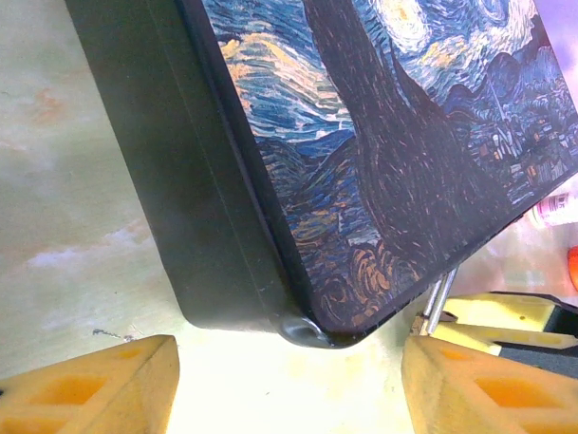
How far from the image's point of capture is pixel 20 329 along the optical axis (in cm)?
12.1

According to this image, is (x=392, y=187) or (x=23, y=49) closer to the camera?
(x=392, y=187)

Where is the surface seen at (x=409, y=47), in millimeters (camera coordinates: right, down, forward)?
(42, -59, 130)

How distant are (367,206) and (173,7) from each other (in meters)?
0.069

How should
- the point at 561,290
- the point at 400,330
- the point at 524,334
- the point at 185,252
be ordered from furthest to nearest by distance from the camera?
the point at 561,290 → the point at 400,330 → the point at 524,334 → the point at 185,252

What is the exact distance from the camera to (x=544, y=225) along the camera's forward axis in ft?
1.196

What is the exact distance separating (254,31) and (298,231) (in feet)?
0.170

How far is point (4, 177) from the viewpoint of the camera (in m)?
0.128

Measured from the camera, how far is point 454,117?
136mm

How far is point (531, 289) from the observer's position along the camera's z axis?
32.7cm

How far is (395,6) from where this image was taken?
0.131 meters

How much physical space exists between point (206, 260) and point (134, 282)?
0.046 meters

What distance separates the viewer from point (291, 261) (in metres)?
0.086

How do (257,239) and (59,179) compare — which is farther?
(59,179)

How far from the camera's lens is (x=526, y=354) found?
164mm

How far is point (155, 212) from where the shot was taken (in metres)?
0.141

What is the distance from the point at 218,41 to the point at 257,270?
0.055 meters

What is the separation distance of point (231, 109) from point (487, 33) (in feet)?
0.449

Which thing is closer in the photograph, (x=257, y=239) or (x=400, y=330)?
(x=257, y=239)

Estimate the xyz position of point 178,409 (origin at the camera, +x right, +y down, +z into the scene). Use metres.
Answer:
(-0.043, 0.075, 0.144)

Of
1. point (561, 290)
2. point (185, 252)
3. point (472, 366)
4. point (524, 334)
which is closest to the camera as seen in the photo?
point (472, 366)

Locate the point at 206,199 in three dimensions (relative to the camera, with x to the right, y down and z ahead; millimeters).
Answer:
(-23, -5, 104)
